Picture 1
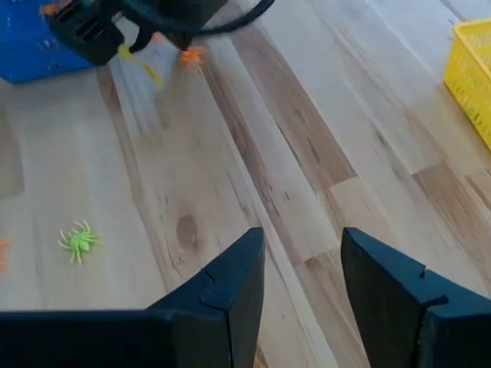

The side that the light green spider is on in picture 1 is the left.
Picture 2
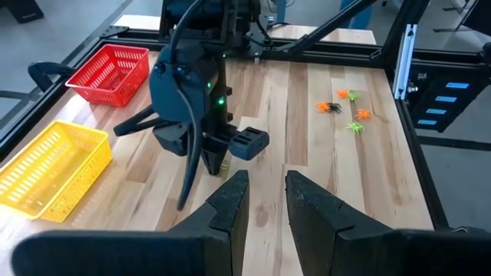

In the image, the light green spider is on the right.
